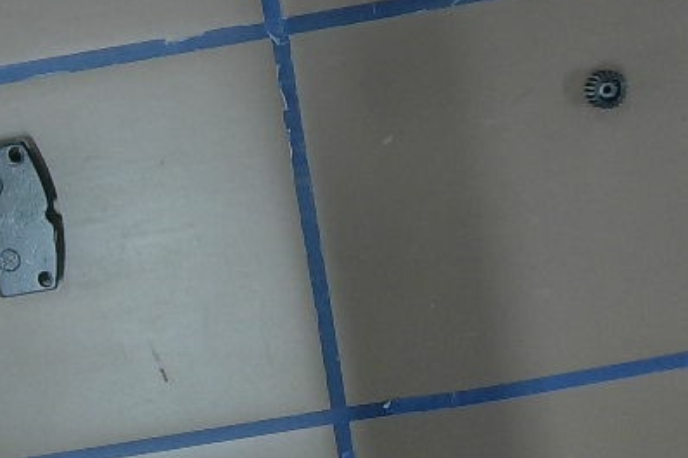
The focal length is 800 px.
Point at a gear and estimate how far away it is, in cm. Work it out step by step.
Position in the image: (605, 89)
Opposite edges: (583, 89), (626, 89)
Span in the image = 626 − 583 = 43 px
True span ≈ 2.4 cm
Depth = focal length × true span ÷ span in the image = 800 × 2.4 ÷ 43 = 44.7 cm
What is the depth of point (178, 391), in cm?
49.3
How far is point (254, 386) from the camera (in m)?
0.493
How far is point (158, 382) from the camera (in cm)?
49.2
